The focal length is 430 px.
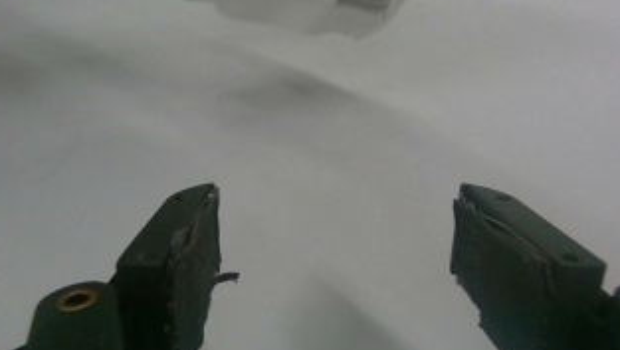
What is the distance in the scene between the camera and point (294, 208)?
0.165 metres

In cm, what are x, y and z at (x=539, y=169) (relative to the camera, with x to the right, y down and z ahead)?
(9.6, -0.2, 18.1)

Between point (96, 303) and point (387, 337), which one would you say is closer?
point (96, 303)

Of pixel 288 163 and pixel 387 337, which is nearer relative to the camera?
pixel 387 337

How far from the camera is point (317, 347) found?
125mm

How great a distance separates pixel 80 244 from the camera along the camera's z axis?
0.153 meters

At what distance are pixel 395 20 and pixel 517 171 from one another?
0.147 m

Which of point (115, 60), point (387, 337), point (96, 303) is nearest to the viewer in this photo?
point (96, 303)

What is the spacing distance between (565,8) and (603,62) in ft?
0.240

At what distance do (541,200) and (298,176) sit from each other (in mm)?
96

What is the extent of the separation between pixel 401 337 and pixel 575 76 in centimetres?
18.7

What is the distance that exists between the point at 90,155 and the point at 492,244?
17.2 cm

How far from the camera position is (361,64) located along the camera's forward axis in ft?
0.802

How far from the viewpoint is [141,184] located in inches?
6.90

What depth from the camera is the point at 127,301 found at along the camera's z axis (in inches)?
2.65

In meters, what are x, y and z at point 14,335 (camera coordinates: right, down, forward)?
(-0.091, 0.049, 0.128)

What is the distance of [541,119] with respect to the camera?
0.206 meters

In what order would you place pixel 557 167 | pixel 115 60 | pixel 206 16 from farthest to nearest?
pixel 206 16 → pixel 115 60 → pixel 557 167

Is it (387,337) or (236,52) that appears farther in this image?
(236,52)

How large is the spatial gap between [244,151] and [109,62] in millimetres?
119

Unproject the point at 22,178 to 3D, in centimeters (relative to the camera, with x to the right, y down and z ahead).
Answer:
(-12.1, 0.2, 17.8)

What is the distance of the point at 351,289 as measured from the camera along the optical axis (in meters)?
0.139

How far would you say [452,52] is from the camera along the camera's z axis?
25.4 cm
